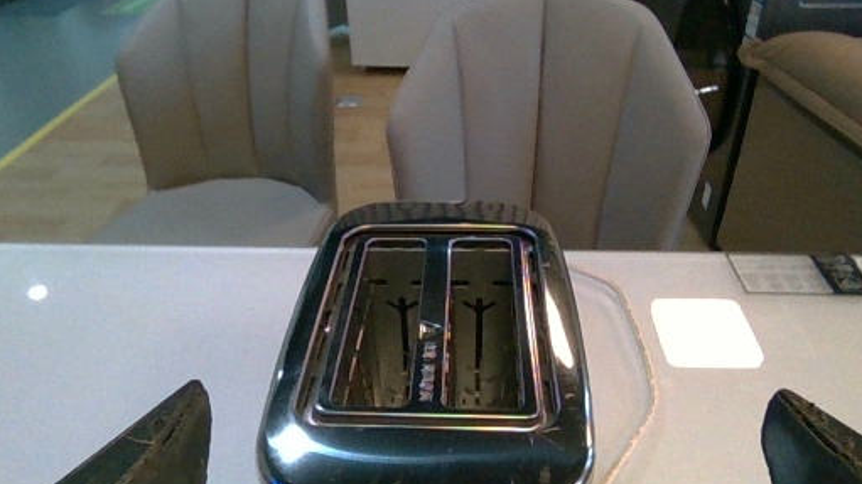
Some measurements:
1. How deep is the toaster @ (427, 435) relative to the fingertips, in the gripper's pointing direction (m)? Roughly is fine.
0.14 meters along the approach axis.
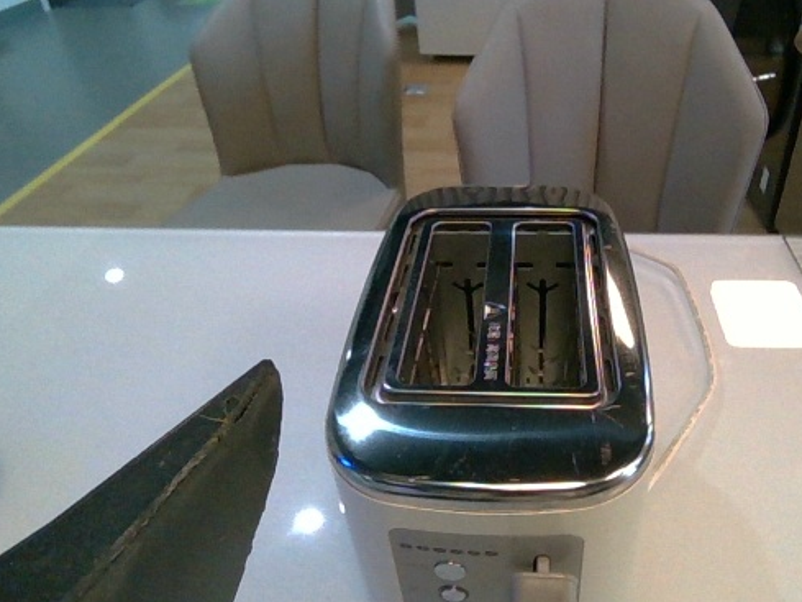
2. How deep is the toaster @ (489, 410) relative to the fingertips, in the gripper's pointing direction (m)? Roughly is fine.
0.14 meters along the approach axis.
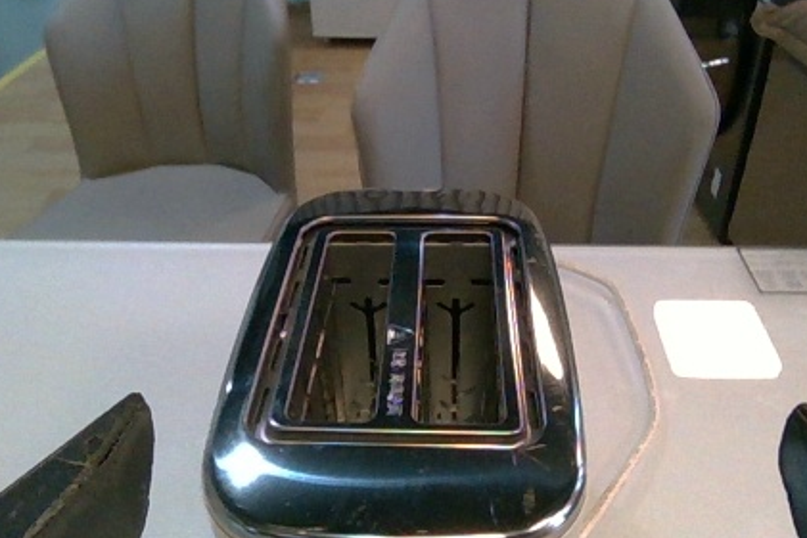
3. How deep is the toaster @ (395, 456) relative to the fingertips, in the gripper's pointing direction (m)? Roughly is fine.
0.14 meters along the approach axis.
